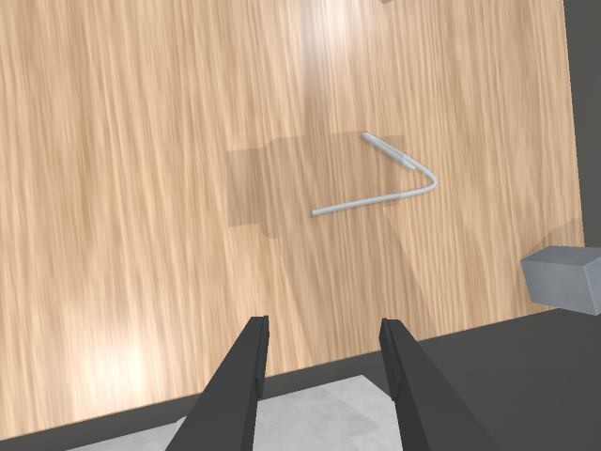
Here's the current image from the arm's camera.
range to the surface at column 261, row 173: 32.3 centimetres.
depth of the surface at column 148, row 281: 29.4 centimetres.
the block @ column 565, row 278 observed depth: 36.7 centimetres.
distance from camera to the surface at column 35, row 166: 27.1 centimetres.
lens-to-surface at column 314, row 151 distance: 33.8 centimetres.
